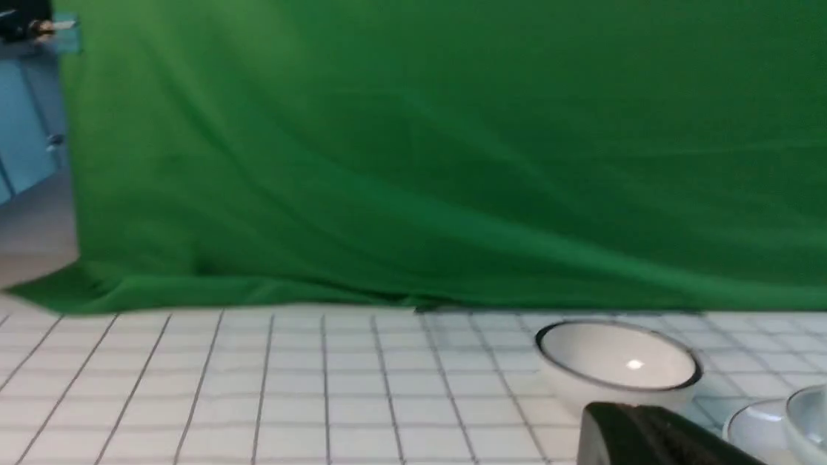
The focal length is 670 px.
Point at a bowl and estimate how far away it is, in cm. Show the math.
Location: (613, 361)
Endpoints: (542, 371), (697, 358)
Apparent span = sqrt((697 - 542)^2 + (371 - 358)^2) = 156 px
Real span ≈ 11.4 cm
Distance from the camera = focal length * real span / apparent span = 670 * 11.4 / 156 = 49.0 cm
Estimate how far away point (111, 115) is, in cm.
60.8
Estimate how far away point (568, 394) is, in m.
0.454
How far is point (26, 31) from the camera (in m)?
0.646
